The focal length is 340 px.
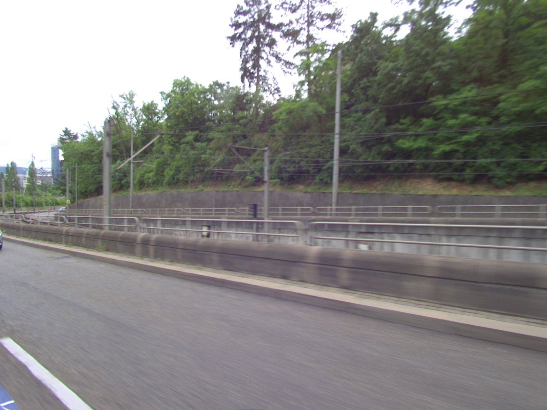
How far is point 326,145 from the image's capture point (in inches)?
1070

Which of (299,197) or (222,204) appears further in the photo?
(222,204)

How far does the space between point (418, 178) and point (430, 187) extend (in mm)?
1283

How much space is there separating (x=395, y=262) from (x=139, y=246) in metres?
9.88

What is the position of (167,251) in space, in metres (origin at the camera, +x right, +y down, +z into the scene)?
(-2.54, 1.09, 8.01)

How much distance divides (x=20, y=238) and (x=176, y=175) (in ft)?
86.4

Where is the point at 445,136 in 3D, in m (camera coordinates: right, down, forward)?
(10.33, -4.03, 21.32)

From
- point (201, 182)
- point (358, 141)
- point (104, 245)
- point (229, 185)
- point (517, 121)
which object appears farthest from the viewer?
point (201, 182)

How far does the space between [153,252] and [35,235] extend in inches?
360

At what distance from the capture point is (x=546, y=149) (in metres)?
19.1

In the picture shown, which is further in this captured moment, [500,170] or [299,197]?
[299,197]

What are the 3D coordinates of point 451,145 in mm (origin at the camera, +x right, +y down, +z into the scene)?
(10488, -3432, 21024)

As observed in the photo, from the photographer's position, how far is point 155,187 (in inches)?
1747

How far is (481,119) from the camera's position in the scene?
67.6ft

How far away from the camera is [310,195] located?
25.8 meters

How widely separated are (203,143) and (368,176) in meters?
25.0

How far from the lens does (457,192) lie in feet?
68.7

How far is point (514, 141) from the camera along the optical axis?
1987 cm

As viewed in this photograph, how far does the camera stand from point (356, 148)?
24.0 metres

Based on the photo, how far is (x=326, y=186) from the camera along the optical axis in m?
27.0

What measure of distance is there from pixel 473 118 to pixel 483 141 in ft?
6.74

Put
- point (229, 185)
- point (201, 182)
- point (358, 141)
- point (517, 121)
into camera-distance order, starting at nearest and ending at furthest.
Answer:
point (517, 121)
point (358, 141)
point (229, 185)
point (201, 182)

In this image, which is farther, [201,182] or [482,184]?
[201,182]
